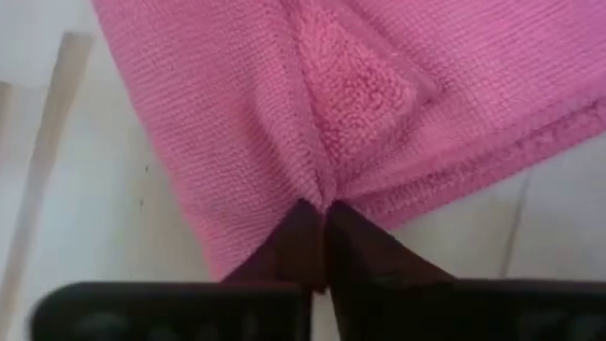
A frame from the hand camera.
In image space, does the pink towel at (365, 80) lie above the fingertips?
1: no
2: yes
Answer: 2
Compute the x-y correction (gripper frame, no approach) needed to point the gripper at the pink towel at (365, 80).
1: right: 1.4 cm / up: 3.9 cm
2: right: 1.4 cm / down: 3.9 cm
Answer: 1
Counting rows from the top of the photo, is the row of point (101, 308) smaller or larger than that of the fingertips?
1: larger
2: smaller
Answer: 1
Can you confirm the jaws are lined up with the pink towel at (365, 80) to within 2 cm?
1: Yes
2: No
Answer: 2
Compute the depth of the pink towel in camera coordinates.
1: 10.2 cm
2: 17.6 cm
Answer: 1
